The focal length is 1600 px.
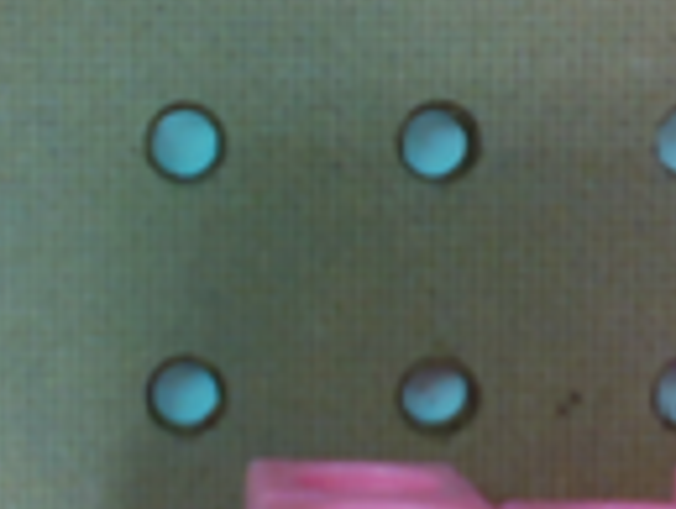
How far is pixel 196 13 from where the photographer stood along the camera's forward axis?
0.158 metres

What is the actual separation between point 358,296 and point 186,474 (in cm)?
2.5

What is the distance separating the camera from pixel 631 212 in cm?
16.3

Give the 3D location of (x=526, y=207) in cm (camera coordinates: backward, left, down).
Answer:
(-16.2, -1.9, -0.5)

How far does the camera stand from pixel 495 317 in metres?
0.162

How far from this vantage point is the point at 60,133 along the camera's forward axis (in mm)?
158

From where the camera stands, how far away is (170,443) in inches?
6.30

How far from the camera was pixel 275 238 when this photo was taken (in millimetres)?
160

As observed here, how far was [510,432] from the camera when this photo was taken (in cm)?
16.3

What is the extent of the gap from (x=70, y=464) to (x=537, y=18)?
64 mm

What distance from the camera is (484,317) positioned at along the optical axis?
162 millimetres

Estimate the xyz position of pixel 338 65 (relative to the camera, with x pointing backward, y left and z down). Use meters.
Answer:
(-0.159, 0.000, -0.019)

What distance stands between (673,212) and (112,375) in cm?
5.8

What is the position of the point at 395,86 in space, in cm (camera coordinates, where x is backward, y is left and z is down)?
(-16.0, -0.6, -1.7)

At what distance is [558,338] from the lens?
16.3cm

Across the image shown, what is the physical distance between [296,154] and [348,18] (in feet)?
0.047

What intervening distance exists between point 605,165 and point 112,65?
50 millimetres
